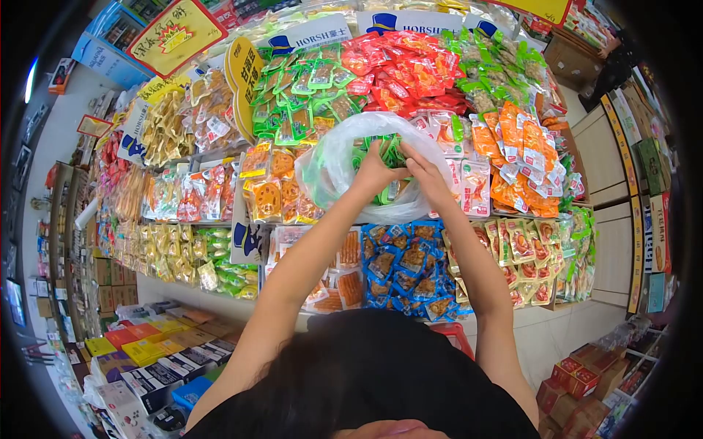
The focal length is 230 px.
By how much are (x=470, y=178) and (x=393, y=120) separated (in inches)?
9.83

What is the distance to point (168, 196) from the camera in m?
0.669

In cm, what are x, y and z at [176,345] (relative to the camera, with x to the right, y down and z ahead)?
(-102.1, 74.4, 95.1)

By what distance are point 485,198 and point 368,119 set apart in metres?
0.315

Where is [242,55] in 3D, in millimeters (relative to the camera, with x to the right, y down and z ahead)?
(-264, -446, 422)

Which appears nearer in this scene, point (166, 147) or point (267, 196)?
point (267, 196)

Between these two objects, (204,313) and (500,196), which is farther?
(204,313)

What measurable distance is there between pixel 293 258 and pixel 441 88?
48.1cm

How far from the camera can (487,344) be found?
0.792 ft

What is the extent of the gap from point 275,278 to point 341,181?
21.6cm

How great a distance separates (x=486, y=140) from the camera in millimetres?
415

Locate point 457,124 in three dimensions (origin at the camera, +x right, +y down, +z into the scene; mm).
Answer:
(269, -236, 440)

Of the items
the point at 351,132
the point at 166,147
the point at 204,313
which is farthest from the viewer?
the point at 204,313

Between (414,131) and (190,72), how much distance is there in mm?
790

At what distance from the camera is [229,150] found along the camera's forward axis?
0.686m

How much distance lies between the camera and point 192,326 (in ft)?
4.369

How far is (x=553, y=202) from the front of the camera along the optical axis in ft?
1.249

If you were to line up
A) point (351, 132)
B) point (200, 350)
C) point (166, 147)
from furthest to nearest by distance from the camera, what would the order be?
point (200, 350), point (166, 147), point (351, 132)

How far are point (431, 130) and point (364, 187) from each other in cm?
25.9

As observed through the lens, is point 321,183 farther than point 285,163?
No

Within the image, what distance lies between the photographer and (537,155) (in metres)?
0.351

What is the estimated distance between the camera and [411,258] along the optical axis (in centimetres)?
50.8

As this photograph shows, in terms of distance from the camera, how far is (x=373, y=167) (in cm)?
37.2
